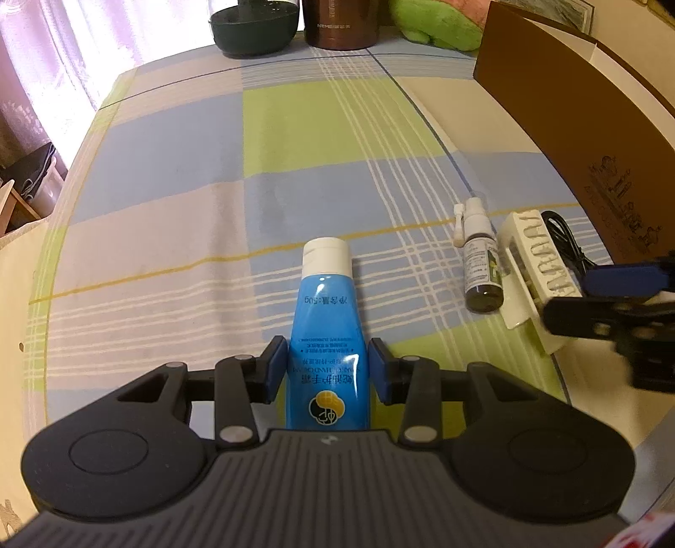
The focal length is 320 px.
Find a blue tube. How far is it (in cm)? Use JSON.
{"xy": [327, 389], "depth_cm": 13.2}
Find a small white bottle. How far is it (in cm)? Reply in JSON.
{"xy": [484, 294], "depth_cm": 16.5}
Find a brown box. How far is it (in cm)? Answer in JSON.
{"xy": [528, 48], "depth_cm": 21.4}
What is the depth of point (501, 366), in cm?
16.4
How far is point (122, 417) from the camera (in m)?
0.056
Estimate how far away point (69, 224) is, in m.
0.211
